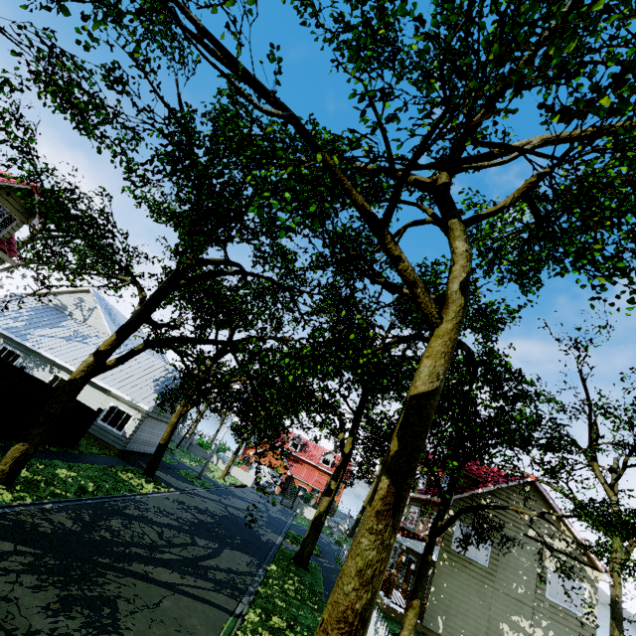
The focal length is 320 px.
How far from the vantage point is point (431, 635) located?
15.8 meters

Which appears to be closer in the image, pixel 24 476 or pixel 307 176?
pixel 307 176

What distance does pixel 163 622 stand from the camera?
24.4ft

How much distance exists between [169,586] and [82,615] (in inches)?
122

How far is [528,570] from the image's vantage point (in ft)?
55.8

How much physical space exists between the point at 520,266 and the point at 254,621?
1422 centimetres

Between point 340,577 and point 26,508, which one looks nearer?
point 340,577

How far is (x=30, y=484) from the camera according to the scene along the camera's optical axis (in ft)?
34.7

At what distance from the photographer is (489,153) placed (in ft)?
35.6

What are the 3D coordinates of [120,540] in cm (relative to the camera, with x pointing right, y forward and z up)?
(-633, 1020, -713)

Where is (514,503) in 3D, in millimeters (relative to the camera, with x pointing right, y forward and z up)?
(11350, 18391, -10718)

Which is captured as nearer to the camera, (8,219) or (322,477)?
(8,219)

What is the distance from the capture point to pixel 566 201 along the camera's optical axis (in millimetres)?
9719

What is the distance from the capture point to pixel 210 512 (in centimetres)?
1892

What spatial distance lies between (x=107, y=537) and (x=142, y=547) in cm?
117

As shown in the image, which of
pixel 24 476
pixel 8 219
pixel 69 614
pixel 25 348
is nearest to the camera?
pixel 69 614

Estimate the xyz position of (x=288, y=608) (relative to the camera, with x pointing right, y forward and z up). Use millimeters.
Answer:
(-1053, 11422, -10440)

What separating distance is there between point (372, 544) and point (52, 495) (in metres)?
11.7

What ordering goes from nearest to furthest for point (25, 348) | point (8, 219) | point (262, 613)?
point (262, 613) → point (8, 219) → point (25, 348)

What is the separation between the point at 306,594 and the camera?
13.6 m

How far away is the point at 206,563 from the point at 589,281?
1552 centimetres

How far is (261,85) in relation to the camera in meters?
7.35

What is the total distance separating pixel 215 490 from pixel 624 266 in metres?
29.2
